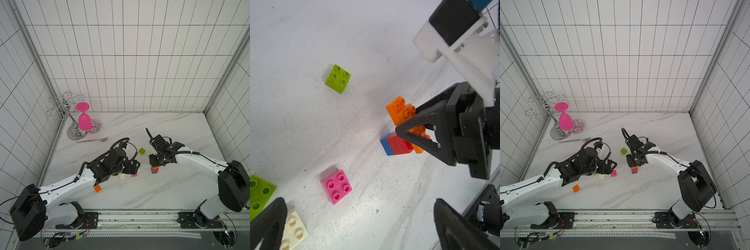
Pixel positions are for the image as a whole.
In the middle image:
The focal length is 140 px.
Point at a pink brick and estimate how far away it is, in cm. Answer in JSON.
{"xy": [336, 186], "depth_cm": 19.1}
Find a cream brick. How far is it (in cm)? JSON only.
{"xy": [292, 229], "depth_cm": 16.1}
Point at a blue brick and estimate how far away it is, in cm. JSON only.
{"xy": [384, 145], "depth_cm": 25.6}
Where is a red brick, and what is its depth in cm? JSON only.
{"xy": [399, 146], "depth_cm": 22.9}
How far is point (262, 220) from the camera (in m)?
0.07
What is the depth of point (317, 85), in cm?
22.9
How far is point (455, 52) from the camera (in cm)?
12.3
